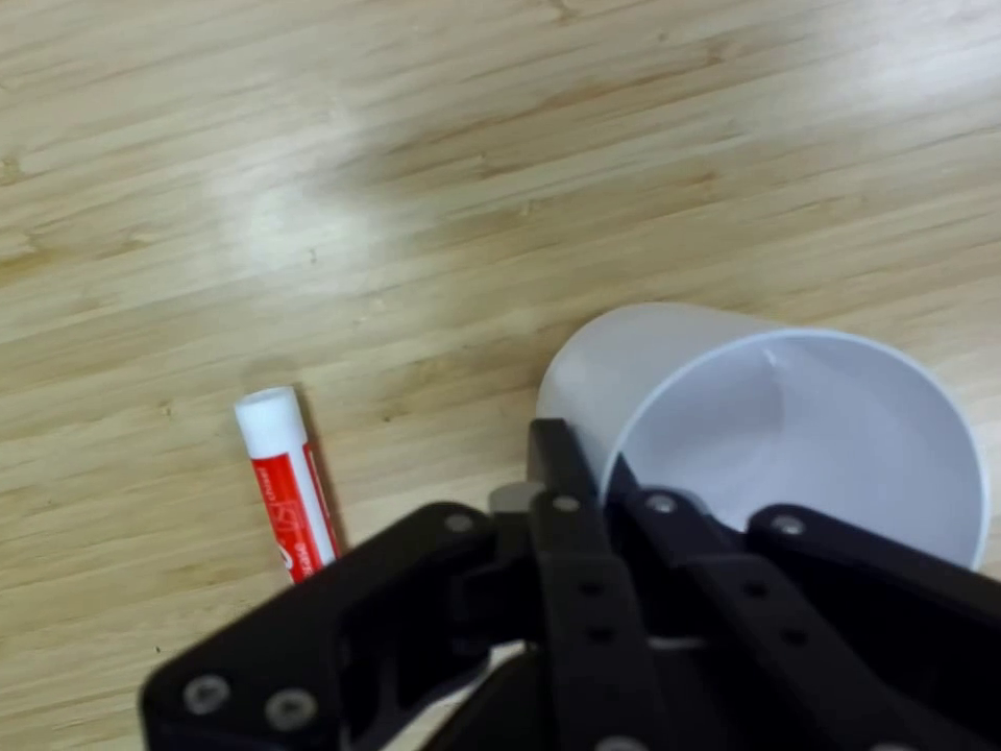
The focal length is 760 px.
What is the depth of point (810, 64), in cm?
21.4
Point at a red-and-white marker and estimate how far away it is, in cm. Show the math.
Position in the image: (271, 424)
Endpoints: (261, 492), (317, 475)
Size in the image = sqrt((317 - 261)^2 + (492 - 475)^2) = 59 px
Actual size: about 1.8 cm
Distance = focal length * actual size / size in the image = 760 * 1.8 / 59 = 23.2 cm
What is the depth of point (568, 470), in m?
0.14
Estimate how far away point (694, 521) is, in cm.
12.3
